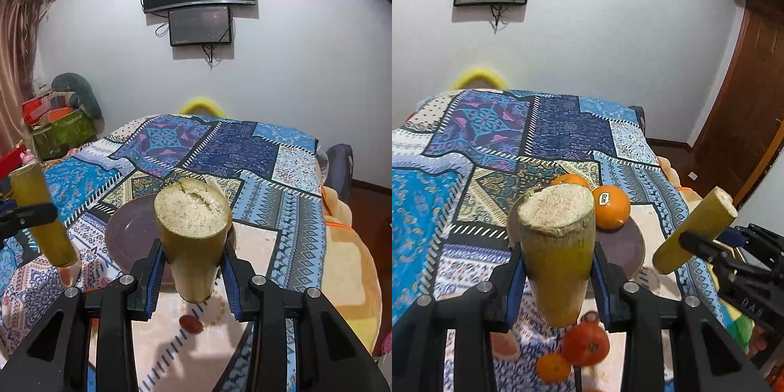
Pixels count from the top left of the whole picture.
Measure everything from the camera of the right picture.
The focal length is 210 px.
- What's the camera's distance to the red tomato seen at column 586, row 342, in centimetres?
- Roughly 15.7 cm.
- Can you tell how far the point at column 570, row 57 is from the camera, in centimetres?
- 109.2 cm from the camera.
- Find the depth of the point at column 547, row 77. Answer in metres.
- The depth is 1.140 m.
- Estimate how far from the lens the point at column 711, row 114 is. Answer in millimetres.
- It's roughly 1785 mm from the lens.
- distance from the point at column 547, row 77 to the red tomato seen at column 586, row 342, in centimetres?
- My estimate is 134.2 cm.
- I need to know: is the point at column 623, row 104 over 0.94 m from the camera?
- Yes.
